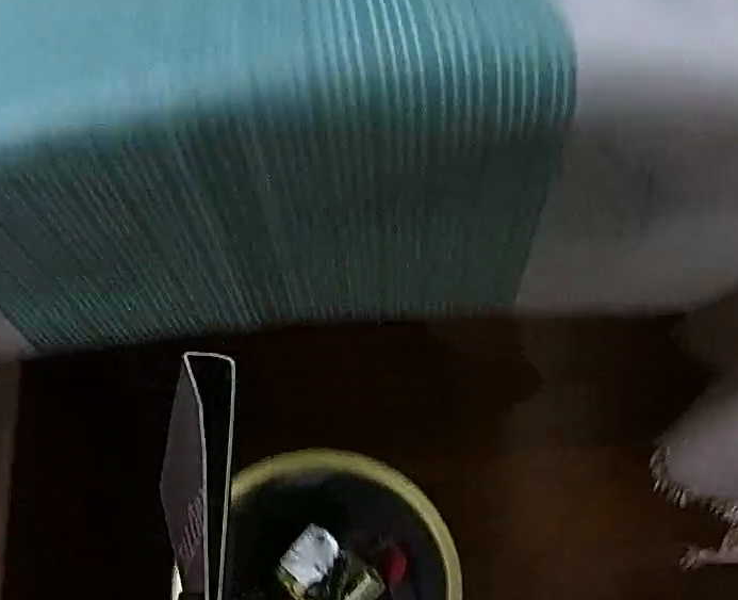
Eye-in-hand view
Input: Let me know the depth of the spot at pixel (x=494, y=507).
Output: ~79.7 cm.
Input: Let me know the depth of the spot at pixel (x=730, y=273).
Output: ~24.0 cm.
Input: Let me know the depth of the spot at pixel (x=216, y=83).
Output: ~18.8 cm.
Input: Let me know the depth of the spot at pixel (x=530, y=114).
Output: ~18.1 cm.
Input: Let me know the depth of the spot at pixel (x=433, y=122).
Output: ~18.1 cm.
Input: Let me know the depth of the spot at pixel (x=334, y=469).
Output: ~57.1 cm.
